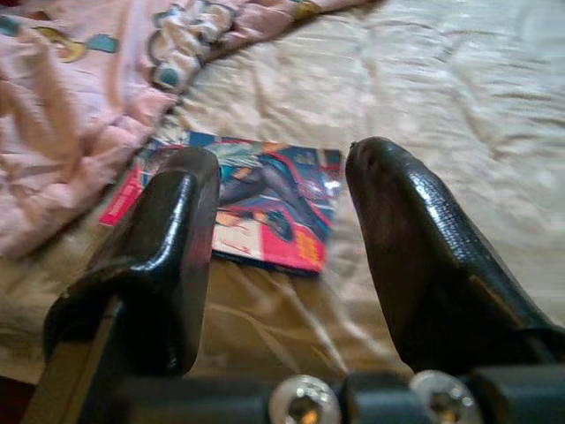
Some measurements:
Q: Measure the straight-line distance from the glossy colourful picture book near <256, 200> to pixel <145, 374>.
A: roughly 28.6 cm
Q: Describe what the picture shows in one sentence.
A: Two shiny black gripper fingers are held open over a flat, colourful item with a picture of legs on it, lying on a rumpled cream sheet beside a pink patterned cloth.
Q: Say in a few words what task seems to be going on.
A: reaching for a colourful flat packet
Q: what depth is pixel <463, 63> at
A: roughly 56.2 cm
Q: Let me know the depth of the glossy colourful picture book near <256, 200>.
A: roughly 35.2 cm
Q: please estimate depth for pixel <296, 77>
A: roughly 51.9 cm
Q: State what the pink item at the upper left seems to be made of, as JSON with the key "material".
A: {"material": "fabric"}
